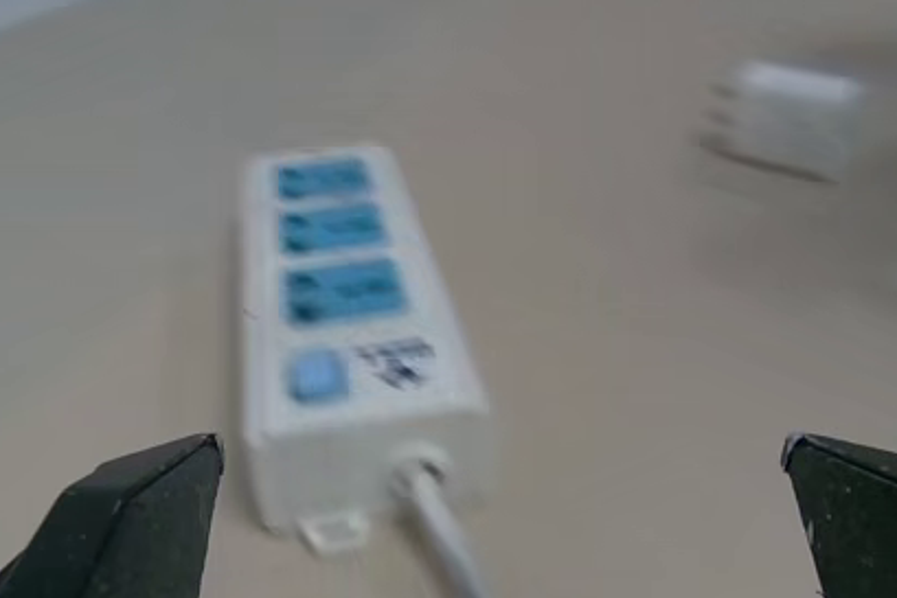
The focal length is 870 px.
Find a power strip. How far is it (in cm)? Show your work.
Location: (362, 386)
Edges: (244, 363), (460, 327)
Span in pixels = √((460 - 244)² + (363 - 327)²) = 219 px
Real span ≈ 5.4 cm
Distance = focal length · real span / span in pixels = 870 · 5.4 / 219 = 21.5 cm
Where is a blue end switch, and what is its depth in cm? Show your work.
Location: (319, 380)
Edges: (288, 376), (347, 376)
Span in pixels = 347 - 288 = 59 px
Real span ≈ 1.4 cm
Distance = focal length · real span / span in pixels = 870 · 1.4 / 59 = 20.6 cm
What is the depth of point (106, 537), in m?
0.071
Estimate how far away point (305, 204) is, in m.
0.276
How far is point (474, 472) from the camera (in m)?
0.208
